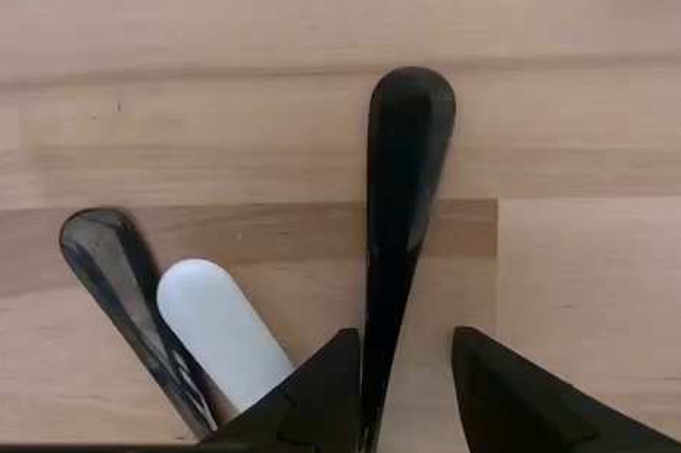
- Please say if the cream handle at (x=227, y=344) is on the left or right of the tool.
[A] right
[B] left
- [B] left
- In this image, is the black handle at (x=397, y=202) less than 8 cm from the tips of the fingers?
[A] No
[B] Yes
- [B] Yes
